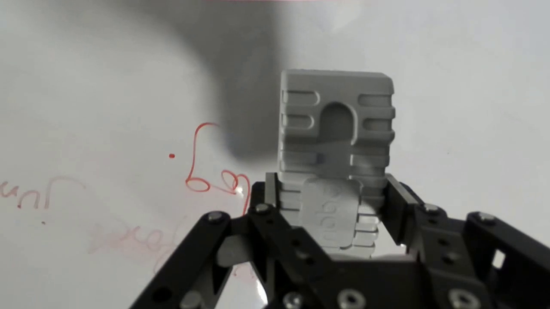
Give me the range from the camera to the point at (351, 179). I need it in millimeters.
Roughly 149mm.
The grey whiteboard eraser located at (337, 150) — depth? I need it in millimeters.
Roughly 147mm.
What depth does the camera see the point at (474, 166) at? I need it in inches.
Roughly 13.5in.
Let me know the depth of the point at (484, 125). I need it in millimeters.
Roughly 334mm.
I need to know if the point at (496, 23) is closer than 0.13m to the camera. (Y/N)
N.
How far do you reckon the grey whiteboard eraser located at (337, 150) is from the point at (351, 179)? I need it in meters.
Roughly 0.017m.
